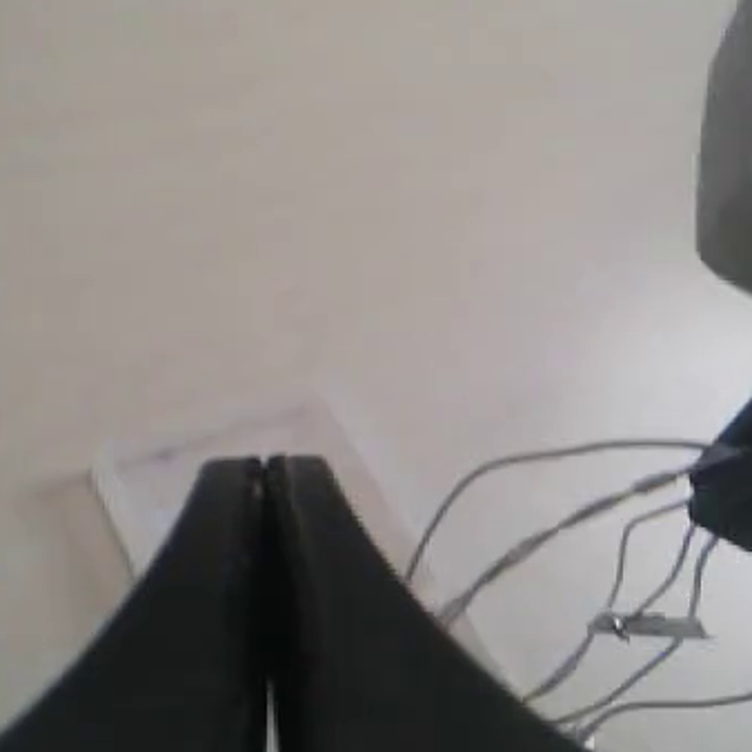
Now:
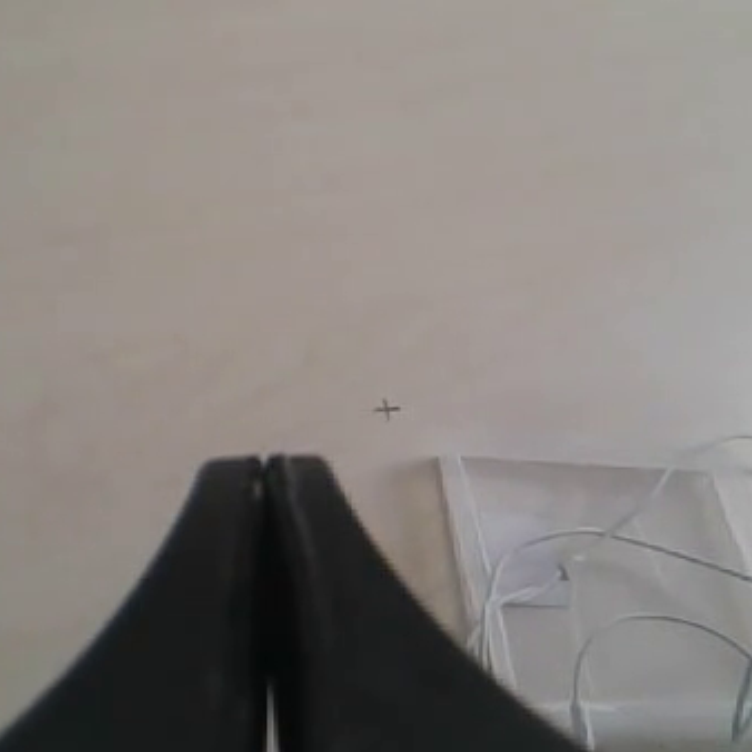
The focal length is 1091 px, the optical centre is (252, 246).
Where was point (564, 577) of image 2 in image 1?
hidden
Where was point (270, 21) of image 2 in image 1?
[58, 66]
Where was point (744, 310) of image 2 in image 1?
[502, 345]
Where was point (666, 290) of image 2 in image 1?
[432, 329]
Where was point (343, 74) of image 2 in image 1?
[131, 120]
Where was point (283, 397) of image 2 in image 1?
[62, 451]
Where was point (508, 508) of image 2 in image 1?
hidden
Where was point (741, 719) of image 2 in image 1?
hidden
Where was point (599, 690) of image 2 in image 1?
hidden
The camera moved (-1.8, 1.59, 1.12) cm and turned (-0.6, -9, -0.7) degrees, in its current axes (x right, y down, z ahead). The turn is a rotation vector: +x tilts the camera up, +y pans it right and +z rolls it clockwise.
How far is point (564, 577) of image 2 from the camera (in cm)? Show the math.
Match in image 1: hidden, so can't triangulate
Depth by eye ≈ 36.6 cm
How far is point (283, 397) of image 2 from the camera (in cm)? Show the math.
Match in image 1: (62, 451)
Lens distortion: small
With the camera's turn undone = (62, 451) rotated by (0.6, 9, 0.7) degrees = (233, 435)
Shift in x = 233 - 283 = -50 px
Pixels from centre = 233 - 252 = -19 px
Depth = (focal length * move right - pixels from centre * move ahead) / shift = (1091 * (-1.8) - (-19) * 1.12) / (-50) = (-1963.8 - (-21.28)) / (-50) = -1942.52 / (-50) = 38.9 cm
